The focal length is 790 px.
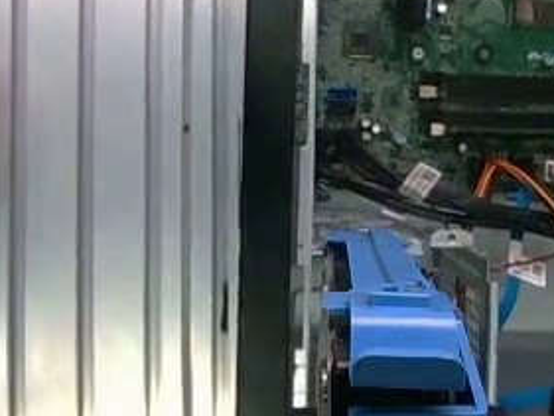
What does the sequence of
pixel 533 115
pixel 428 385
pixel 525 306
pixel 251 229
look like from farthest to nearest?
pixel 525 306, pixel 533 115, pixel 251 229, pixel 428 385

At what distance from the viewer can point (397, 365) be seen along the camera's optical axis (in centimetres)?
11.6

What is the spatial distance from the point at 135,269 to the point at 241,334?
0.192 metres

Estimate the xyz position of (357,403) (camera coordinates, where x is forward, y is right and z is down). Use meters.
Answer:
(0.121, 0.013, 0.030)

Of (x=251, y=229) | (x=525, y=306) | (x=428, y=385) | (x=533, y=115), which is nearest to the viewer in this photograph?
(x=428, y=385)

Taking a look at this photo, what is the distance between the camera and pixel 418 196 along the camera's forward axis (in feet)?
1.247

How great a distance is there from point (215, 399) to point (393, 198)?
17.5 centimetres

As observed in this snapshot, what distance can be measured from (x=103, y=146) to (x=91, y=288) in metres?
0.084

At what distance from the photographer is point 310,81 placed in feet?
0.961

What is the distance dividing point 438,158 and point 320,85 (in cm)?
7.9

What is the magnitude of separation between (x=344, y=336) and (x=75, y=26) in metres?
0.379

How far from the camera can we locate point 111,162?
1.542 feet

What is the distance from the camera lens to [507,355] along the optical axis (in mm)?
465

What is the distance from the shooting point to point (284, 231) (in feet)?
0.959

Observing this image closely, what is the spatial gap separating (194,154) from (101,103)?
6.3 cm

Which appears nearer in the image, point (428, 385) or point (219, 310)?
point (428, 385)

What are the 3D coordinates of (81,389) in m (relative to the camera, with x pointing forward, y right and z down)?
(0.481, -0.114, 0.106)

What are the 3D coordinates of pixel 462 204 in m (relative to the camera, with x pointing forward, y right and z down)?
(0.380, 0.091, -0.002)

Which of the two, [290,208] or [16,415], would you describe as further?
[16,415]

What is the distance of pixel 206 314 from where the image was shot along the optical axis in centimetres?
47.2

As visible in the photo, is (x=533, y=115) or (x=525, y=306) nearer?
(x=533, y=115)

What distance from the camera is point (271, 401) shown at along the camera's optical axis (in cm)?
29.4

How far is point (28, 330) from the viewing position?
47.7 cm
